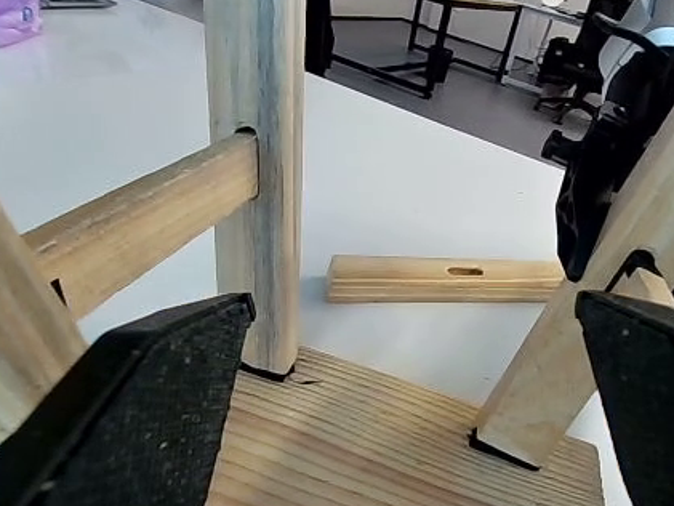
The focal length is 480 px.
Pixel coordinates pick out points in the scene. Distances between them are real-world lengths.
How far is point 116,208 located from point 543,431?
0.634 ft

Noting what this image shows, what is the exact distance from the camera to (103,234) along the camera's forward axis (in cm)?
12.5

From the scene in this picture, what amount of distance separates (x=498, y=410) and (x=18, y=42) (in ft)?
2.28

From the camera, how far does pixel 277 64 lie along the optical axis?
0.18 m

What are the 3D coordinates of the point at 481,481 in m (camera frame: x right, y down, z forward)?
(0.066, 0.104, 0.211)

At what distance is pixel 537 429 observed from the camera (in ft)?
0.69

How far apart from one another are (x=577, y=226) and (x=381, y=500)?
0.474 feet

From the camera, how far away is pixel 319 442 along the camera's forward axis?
0.712 feet

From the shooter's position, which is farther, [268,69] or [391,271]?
[391,271]

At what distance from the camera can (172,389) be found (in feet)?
0.24

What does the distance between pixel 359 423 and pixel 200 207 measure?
130 millimetres

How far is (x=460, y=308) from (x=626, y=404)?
10.49 inches

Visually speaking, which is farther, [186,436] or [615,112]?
[615,112]

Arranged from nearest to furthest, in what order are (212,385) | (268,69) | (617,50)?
(212,385) < (268,69) < (617,50)

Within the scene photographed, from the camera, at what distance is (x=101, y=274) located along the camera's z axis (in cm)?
12.5

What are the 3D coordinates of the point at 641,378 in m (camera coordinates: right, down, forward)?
(0.047, 0.019, 0.069)

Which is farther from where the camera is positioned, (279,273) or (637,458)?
(279,273)

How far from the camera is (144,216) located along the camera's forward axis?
0.14m

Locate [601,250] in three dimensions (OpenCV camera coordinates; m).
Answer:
(0.108, -0.001, 0.187)

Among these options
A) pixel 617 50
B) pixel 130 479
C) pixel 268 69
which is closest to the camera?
pixel 130 479

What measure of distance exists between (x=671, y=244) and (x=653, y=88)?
3.18 inches

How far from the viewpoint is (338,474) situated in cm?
20.5

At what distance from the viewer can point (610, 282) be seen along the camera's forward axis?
0.610 ft
